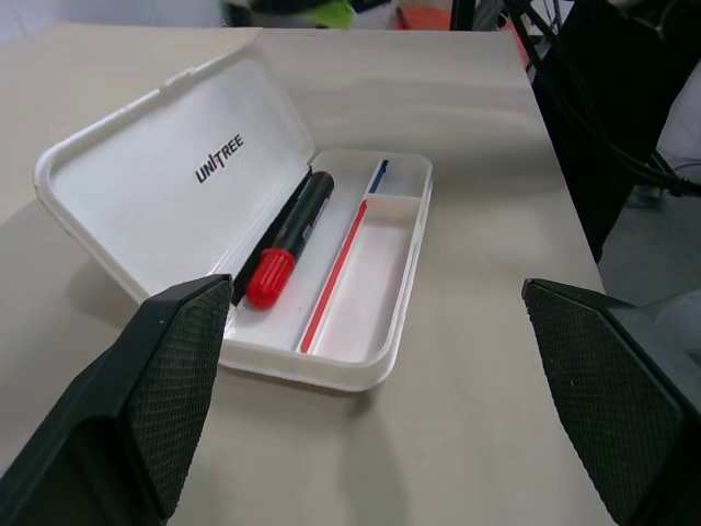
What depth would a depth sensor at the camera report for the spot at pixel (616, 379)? Roughly 6.9 cm from the viewpoint.
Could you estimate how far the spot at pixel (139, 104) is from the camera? I'd say 19.1 cm.
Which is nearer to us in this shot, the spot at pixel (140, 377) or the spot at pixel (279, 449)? The spot at pixel (140, 377).
